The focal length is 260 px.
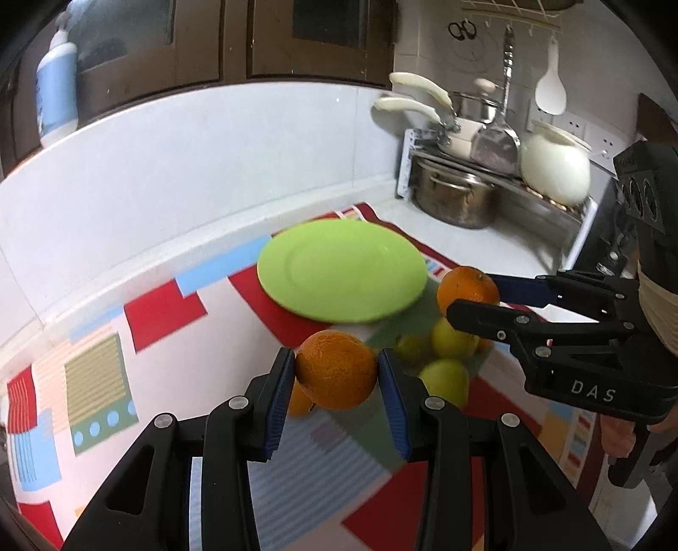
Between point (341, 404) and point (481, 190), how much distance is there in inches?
18.54

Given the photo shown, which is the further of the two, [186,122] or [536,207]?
[536,207]

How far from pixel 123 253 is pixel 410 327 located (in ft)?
1.21

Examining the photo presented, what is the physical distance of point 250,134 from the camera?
297 millimetres

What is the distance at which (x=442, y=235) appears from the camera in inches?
17.61

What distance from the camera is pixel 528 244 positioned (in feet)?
1.50

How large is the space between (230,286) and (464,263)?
1.142 feet

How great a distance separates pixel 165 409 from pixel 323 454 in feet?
0.49

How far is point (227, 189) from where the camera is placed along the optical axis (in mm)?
321

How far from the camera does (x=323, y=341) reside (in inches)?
4.69

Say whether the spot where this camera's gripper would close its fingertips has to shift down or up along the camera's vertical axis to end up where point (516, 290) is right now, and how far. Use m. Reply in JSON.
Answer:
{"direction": "up", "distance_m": 0.032}

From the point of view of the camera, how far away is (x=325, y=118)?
35.6 cm

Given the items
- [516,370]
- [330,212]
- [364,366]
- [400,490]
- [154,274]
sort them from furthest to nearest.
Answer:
1. [330,212]
2. [154,274]
3. [516,370]
4. [400,490]
5. [364,366]

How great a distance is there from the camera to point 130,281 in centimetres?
26.3

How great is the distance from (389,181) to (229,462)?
22.61 inches

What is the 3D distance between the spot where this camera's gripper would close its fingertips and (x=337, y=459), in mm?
107

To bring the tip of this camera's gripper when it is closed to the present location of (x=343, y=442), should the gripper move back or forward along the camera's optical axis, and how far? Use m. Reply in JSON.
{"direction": "forward", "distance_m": 0.052}

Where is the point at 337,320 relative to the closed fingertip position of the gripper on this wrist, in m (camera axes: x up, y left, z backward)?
(0.002, -0.001, -0.127)

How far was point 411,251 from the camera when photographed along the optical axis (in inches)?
14.18

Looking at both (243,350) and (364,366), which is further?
(243,350)

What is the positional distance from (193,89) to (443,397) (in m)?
0.47

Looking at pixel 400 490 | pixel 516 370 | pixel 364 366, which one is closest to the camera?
pixel 364 366

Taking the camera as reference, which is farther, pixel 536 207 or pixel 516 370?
pixel 536 207

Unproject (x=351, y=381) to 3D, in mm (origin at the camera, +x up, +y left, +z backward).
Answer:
(-42, -7, -112)

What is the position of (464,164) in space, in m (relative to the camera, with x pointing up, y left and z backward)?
(0.228, -0.238, -0.403)

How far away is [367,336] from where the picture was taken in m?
0.27

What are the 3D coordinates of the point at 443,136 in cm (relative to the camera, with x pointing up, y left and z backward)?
(30.3, -21.6, -42.9)
